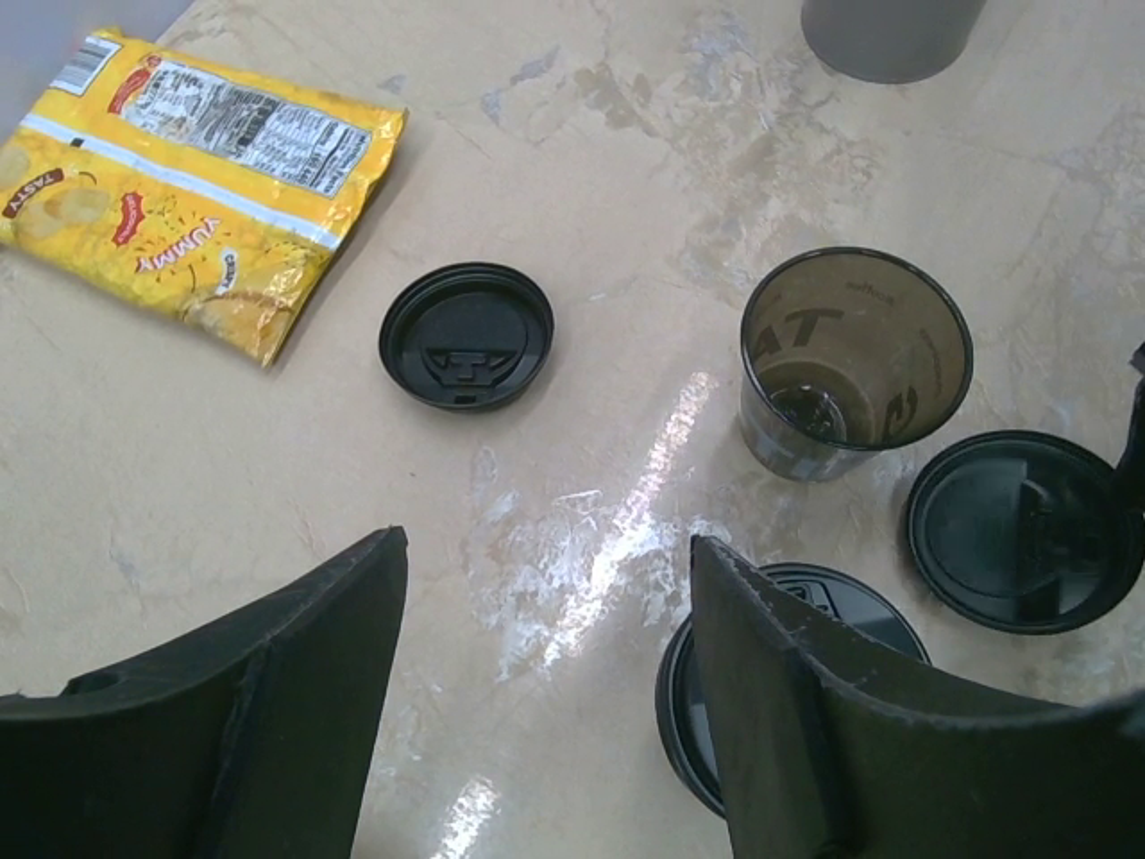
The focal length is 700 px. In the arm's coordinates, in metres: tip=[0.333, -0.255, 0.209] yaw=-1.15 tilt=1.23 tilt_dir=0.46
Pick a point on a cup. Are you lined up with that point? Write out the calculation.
Cup: at (856, 348)
Going straight down, the gripper lands at: (607, 644)
Error right in the picture ≈ 0.124 m
Error up in the picture ≈ 0.131 m
Picture right, in the arm's axes = (cos(yaw), sin(yaw)) = (cos(-1.15), sin(-1.15)) = (0.408, -0.913)
Picture up, in the arm's axes = (-sin(yaw), cos(yaw)) = (0.913, 0.408)
Move = error right × picture right + error up × picture up = 0.124 × (0.408, -0.913) + 0.131 × (0.913, 0.408) = (0.170, -0.060) m
New position = tip + move = (0.333, -0.255) + (0.170, -0.060) = (0.503, -0.315) m
Length of the move = √(0.170² + (-0.060)²) = 0.180 m
Lined up (within 0.02 m)? 0.180 ≥ 0.02, so no
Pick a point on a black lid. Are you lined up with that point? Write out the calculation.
Black lid: at (832, 591)
Going straight down, the gripper lands at: (607, 644)
Error right in the picture ≈ 0.080 m
Error up in the picture ≈ 0.005 m
Picture right, in the arm's axes = (cos(yaw), sin(yaw)) = (cos(-1.15), sin(-1.15)) = (0.408, -0.913)
Picture up, in the arm's axes = (-sin(yaw), cos(yaw)) = (0.913, 0.408)
Move = error right × picture right + error up × picture up = 0.080 × (0.408, -0.913) + 0.005 × (0.913, 0.408) = (0.037, -0.071) m
New position = tip + move = (0.333, -0.255) + (0.037, -0.071) = (0.370, -0.326) m
Length of the move = √(0.037² + (-0.071)²) = 0.080 m
Lined up (within 0.02 m)? 0.080 ≥ 0.02, so no
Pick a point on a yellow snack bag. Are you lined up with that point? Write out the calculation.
Yellow snack bag: at (197, 187)
Going straight down, the gripper lands at: (607, 644)
Error right in the picture ≈ -0.231 m
Error up in the picture ≈ 0.255 m
Picture right, in the arm's axes = (cos(yaw), sin(yaw)) = (cos(-1.15), sin(-1.15)) = (0.408, -0.913)
Picture up, in the arm's axes = (-sin(yaw), cos(yaw)) = (0.913, 0.408)
Move = error right × picture right + error up × picture up = -0.231 × (0.408, -0.913) + 0.255 × (0.913, 0.408) = (0.139, 0.315) m
New position = tip + move = (0.333, -0.255) + (0.139, 0.315) = (0.472, 0.060) m
Length of the move = √(0.139² + 0.315²) = 0.344 m
Lined up (within 0.02 m)? 0.344 ≥ 0.02, so no
